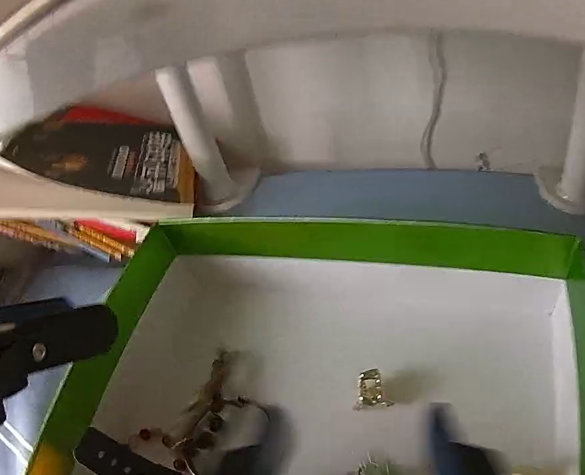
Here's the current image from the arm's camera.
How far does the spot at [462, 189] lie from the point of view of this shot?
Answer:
35.8 cm
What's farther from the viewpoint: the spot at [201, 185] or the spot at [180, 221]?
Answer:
the spot at [201, 185]
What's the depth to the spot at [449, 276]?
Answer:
23.1 cm
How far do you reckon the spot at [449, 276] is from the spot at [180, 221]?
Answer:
18.0 cm
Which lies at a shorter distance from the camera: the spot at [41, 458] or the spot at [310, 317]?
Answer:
the spot at [41, 458]
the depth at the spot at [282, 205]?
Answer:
39.9 cm
